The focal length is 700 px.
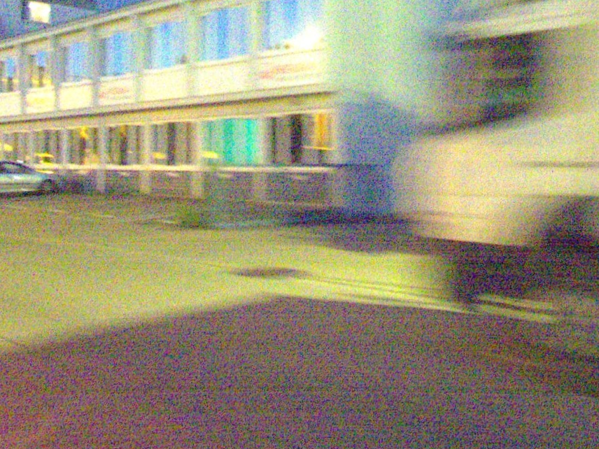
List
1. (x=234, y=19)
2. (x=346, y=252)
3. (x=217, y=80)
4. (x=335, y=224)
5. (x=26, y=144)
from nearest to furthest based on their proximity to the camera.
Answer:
(x=346, y=252) < (x=335, y=224) < (x=217, y=80) < (x=234, y=19) < (x=26, y=144)

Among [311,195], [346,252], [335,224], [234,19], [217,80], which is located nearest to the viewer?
[346,252]

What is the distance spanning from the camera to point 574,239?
4.65 m

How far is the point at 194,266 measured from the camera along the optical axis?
39.2 feet

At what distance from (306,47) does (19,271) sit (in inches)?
420

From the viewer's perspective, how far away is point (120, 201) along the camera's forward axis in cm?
2637

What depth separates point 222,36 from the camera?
2646cm

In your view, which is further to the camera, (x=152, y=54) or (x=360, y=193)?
(x=152, y=54)

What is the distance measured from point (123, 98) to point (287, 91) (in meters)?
8.42

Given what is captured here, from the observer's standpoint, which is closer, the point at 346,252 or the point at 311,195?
the point at 346,252

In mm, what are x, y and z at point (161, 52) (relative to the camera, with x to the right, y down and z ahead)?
(-5087, -6176, 25326)

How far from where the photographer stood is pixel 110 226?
18.9m

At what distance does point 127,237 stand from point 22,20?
38.6m

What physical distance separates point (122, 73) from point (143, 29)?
3776 mm

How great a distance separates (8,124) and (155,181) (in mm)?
11272

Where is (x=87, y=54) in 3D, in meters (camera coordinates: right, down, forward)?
(-8.52, -6.59, 27.44)

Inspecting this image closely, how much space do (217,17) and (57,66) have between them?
10.3 meters

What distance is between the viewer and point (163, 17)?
23414 mm

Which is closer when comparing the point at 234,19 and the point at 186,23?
the point at 186,23

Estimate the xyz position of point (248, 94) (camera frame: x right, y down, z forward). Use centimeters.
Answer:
(-154, -380, 2067)

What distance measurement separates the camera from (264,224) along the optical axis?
55.0 feet

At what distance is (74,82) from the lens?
93.2 ft

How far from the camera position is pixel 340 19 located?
60.5 feet
